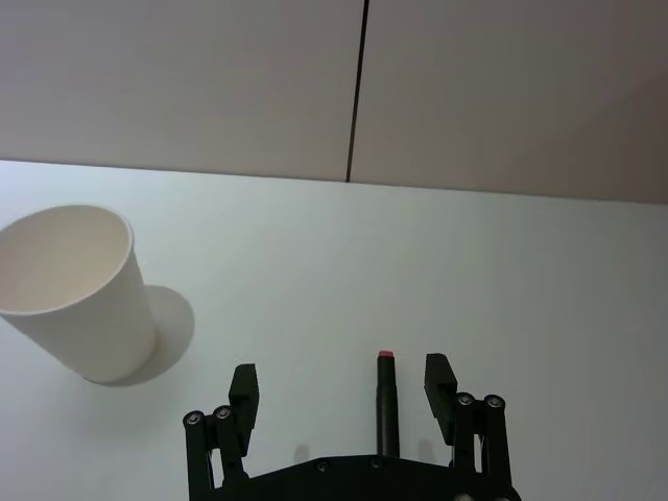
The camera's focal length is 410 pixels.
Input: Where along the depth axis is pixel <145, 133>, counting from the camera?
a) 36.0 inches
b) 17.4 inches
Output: b)
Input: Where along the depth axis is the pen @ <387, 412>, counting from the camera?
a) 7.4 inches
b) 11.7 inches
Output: b)
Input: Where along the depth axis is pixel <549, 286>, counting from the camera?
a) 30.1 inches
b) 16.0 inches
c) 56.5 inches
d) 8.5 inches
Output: b)
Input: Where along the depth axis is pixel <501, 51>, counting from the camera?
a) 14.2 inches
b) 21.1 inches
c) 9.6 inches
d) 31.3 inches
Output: a)
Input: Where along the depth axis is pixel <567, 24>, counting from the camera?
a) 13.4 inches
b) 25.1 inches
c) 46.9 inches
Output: a)
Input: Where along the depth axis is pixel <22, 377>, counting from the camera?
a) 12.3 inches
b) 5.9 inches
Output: a)
